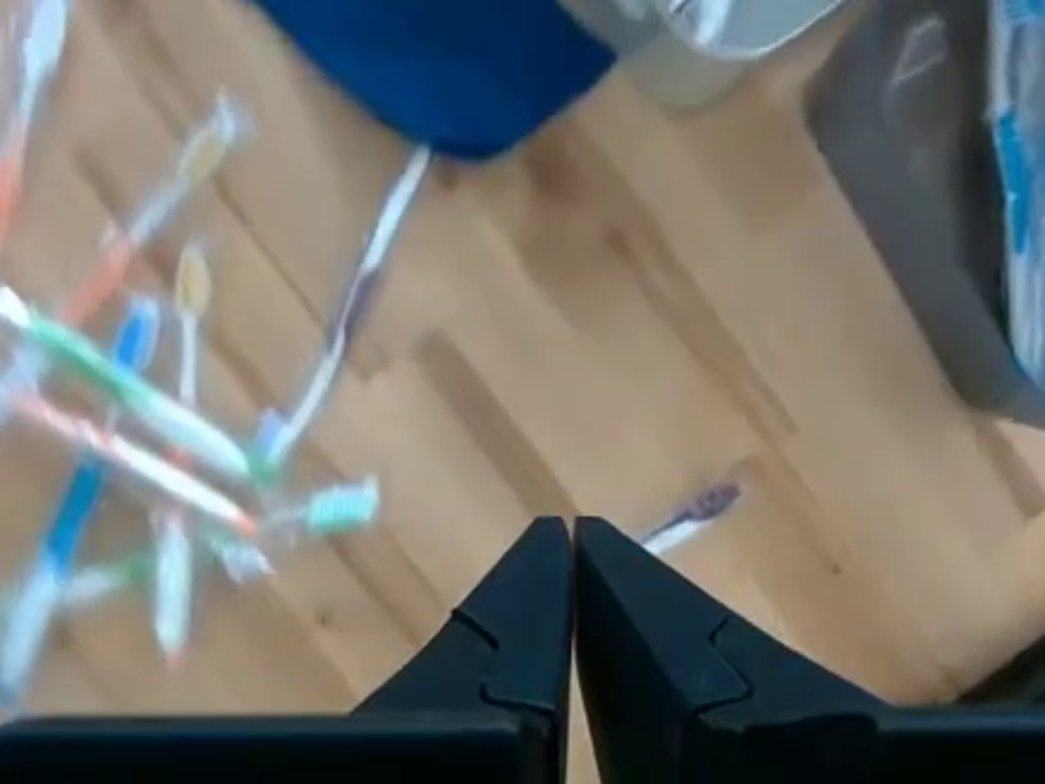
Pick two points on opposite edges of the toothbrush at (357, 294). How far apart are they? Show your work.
Real size ≈ 14.6 cm
Endpoints: (263, 462), (427, 171)
Apparent size = √((427 − 263)² + (462 − 171)²) = 334 px
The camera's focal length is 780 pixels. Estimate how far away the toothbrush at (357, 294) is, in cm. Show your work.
Depth = focal length × real size ÷ apparent size = 780 × 14.6 ÷ 334 = 34.1 cm
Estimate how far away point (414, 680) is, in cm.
6.3
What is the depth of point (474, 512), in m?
0.347
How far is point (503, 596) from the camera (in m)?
0.079
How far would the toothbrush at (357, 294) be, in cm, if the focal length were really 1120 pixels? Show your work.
Depth = focal length × real size ÷ apparent size = 1120 × 14.6 ÷ 334 = 49.0 cm
